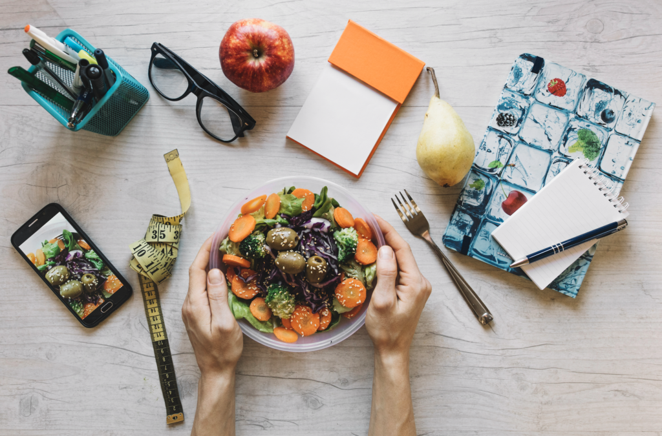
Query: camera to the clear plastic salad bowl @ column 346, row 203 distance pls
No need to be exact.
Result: Roughly 51 cm.
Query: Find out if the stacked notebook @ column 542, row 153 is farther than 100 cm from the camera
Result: No.
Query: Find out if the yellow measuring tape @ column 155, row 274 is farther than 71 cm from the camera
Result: No.
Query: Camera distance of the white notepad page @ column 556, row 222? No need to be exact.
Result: Roughly 50 cm.
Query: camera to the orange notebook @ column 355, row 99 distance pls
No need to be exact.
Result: Roughly 52 cm.
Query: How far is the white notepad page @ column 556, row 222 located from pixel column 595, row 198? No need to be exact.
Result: Roughly 5 cm.
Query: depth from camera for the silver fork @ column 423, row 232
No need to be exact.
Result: Roughly 52 cm.
